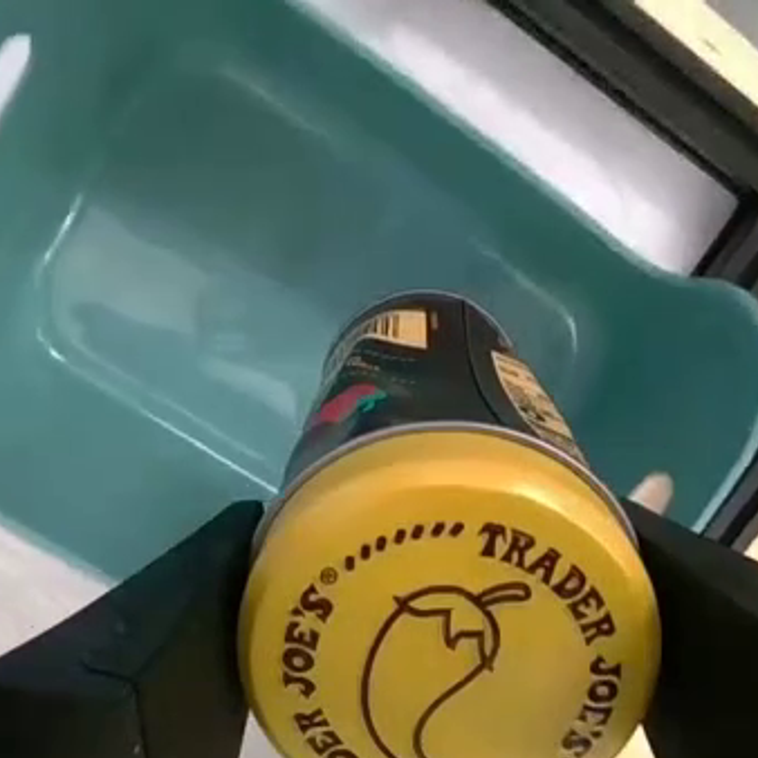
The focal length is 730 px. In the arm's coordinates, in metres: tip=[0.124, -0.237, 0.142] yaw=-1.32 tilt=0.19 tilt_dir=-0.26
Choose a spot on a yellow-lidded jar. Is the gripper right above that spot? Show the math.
Yellow-lidded jar: pixel (447, 640)
Spot straight below the gripper: (436, 528)
Gap right in the picture ~ -0.004 m
Gap up in the picture ~ -0.001 m
Picture right, in the arm's axes = (cos(yaw), sin(yaw)) = (cos(-1.32), sin(-1.32)) = (0.248, -0.969)
Picture up, in the arm's axes = (-sin(yaw), cos(yaw)) = (0.969, 0.248)
Move = gap right * picture right + gap up * picture up = -0.004 * (0.248, -0.969) + (-0.001) * (0.969, 0.248) = (-0.002, 0.004) m
Target = tip + move = (0.124, -0.237) + (-0.002, 0.004) = (0.122, -0.233) m
Length of the move = sqrt((-0.002)**2 + 0.004**2) = 0.004 m
Lined up (within 0.02 m)? 0.004 < 0.02, so yes
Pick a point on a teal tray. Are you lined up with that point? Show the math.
Teal tray: pixel (155, 292)
Spot straight below the gripper: (436, 528)
Gap right in the picture ~ -0.066 m
Gap up in the picture ~ 0.029 m
Picture right, in the arm's axes = (cos(yaw), sin(yaw)) = (cos(-1.32), sin(-1.32)) = (0.248, -0.969)
Picture up, in the arm's axes = (-sin(yaw), cos(yaw)) = (0.969, 0.248)
Move = gap right * picture right + gap up * picture up = -0.066 * (0.248, -0.969) + 0.029 * (0.969, 0.248) = (0.012, 0.071) m
Target = tip + move = (0.124, -0.237) + (0.012, 0.071) = (0.136, -0.166) m
Length of the move = sqrt(0.012**2 + 0.071**2) = 0.072 m
Lined up (within 0.02 m)? 0.072 >= 0.02, so no
